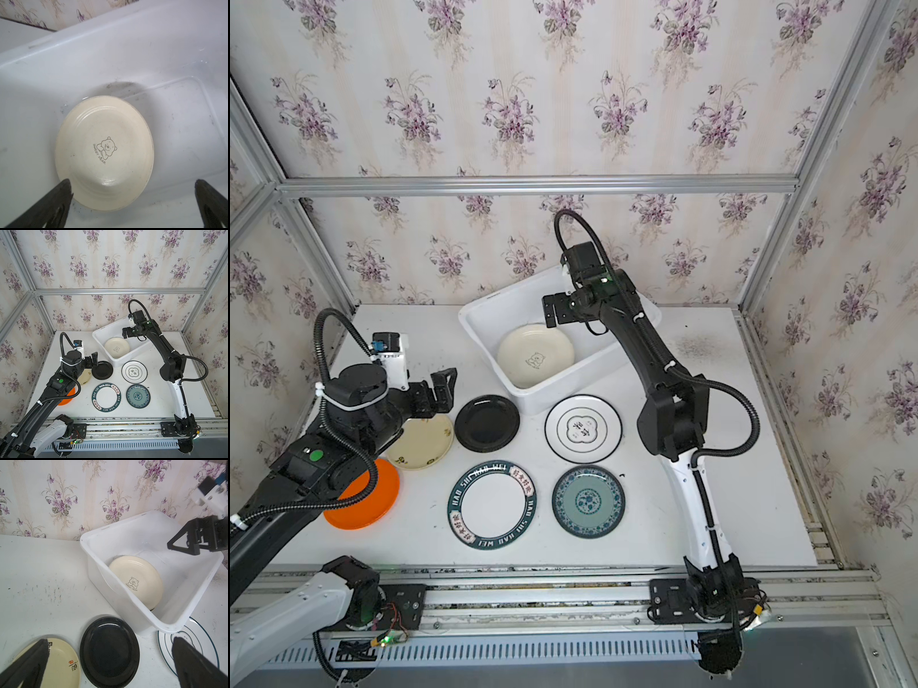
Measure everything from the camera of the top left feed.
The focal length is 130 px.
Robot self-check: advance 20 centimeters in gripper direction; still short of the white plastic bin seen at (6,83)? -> No.
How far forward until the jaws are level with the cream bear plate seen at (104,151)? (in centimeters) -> Around 14.9 centimeters forward.
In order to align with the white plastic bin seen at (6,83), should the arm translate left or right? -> Left, that's it.
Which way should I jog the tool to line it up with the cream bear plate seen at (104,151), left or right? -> Left, judging by the image.
